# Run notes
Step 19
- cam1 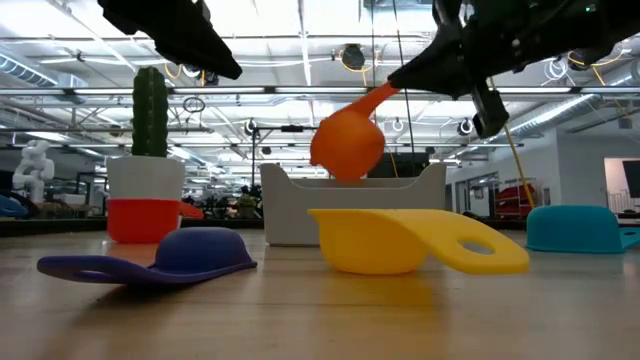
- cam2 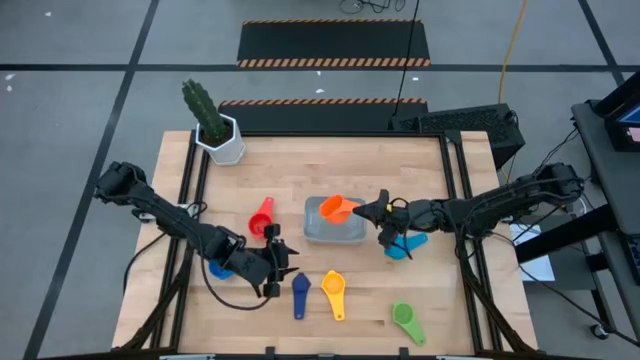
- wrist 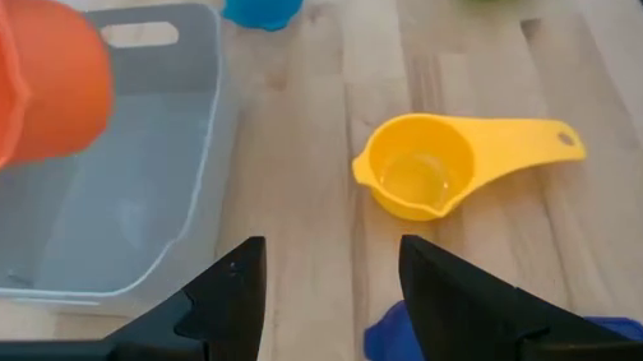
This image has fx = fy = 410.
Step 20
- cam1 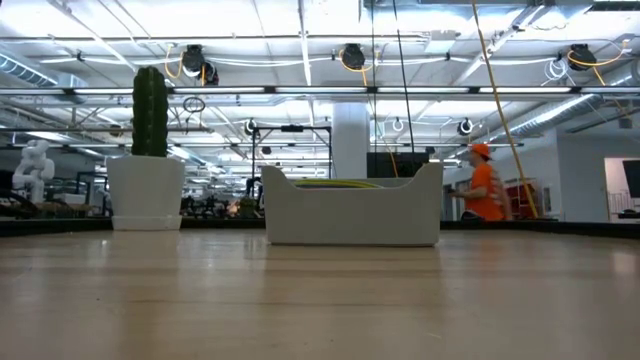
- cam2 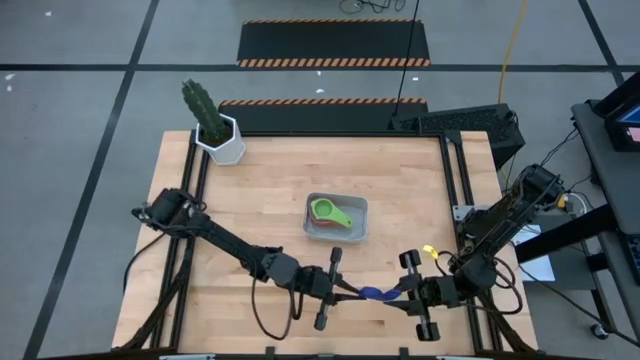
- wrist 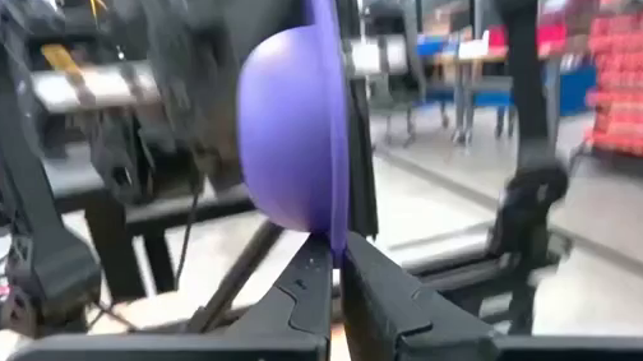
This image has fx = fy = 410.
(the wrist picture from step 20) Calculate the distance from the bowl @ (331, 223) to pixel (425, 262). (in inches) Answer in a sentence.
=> The direct distance between the bowl @ (331, 223) and pixel (425, 262) works out to 21.0 in.
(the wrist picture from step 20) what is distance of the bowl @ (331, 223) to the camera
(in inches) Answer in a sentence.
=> The camera's distance to the bowl @ (331, 223) comes out to 4.0 in.
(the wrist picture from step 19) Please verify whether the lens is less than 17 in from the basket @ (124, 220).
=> yes
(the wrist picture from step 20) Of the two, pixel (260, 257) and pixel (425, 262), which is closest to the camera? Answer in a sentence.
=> Comparing pixel (260, 257) with pixel (425, 262), the nearer to the camera is pixel (260, 257).
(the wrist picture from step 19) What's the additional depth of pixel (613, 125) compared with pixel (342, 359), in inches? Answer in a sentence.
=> The additional distance from the camera to pixel (613, 125), beyond pixel (342, 359), is 2.4 in.
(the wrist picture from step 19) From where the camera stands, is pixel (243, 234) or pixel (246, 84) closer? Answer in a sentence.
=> Between pixel (243, 234) and pixel (246, 84), the one that comes first in depth is pixel (243, 234).
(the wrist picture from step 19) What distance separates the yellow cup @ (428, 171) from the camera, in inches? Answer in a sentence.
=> Looking through the camera, the yellow cup @ (428, 171) is about 10.7 in away.
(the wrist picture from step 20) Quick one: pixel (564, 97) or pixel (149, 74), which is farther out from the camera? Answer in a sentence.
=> Of pixel (149, 74) and pixel (564, 97), the one with the larger depth is pixel (564, 97).
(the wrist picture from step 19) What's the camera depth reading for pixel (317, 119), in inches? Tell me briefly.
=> Along the camera's viewing axis, pixel (317, 119) is 12.1 in out.
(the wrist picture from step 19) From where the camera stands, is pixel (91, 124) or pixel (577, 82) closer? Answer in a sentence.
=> Measured from the camera, the closer of pixel (91, 124) and pixel (577, 82) is pixel (91, 124).
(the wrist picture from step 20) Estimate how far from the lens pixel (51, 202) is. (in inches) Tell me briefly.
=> Pixel (51, 202) appears at a camera distance of 16.5 in.
